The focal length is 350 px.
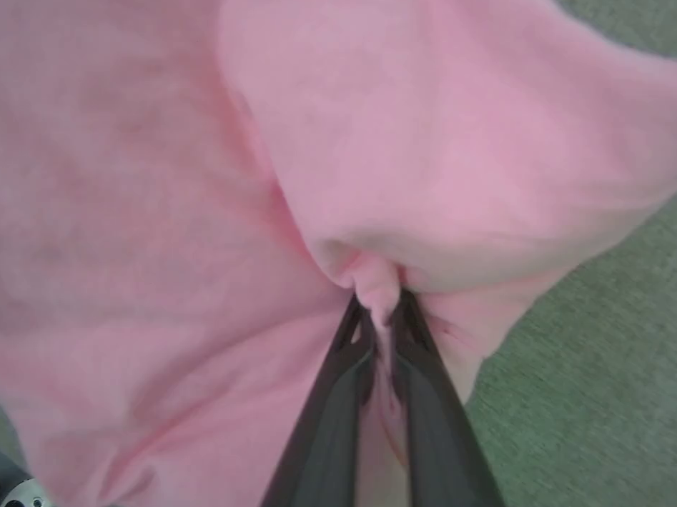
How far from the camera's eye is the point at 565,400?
0.316 ft

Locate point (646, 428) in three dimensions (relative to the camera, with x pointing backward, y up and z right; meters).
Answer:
(-0.094, -0.054, 0.093)

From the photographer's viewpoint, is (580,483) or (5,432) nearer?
(580,483)

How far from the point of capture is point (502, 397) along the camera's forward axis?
0.324 ft

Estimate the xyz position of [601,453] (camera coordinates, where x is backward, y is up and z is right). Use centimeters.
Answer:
(-9.6, -6.1, 7.9)

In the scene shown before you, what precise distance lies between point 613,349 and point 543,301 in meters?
0.026

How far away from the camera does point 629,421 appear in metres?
0.094

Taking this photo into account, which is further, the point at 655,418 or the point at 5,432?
the point at 5,432

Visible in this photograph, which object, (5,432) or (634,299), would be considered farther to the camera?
(5,432)

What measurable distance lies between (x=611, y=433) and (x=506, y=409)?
34mm

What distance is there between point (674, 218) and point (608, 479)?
82 millimetres

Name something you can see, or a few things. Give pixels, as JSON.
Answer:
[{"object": "garment", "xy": [428, 161]}]

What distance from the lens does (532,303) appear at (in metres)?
0.096

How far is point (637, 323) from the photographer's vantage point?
93 millimetres

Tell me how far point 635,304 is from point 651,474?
54 mm

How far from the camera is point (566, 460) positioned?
9.8cm

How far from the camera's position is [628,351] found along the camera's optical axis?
9.4 centimetres

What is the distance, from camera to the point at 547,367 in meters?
0.097
